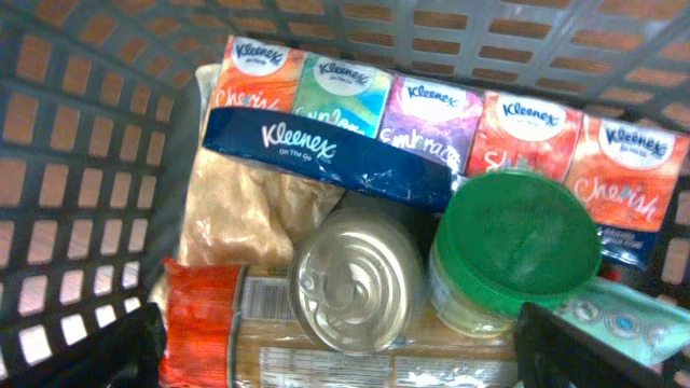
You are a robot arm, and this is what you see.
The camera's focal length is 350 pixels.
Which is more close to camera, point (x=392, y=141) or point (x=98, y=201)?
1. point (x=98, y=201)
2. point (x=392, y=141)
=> 2
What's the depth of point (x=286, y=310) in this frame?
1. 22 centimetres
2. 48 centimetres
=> 1
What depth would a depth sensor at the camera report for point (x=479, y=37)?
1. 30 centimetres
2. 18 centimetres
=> 2
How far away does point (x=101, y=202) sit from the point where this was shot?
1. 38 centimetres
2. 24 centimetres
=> 2
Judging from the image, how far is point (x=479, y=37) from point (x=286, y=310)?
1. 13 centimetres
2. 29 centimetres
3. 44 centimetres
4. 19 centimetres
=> 4
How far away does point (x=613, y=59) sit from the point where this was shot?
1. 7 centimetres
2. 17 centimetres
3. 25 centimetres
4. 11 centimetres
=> 2
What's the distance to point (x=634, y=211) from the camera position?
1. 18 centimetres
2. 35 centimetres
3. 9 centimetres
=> 1
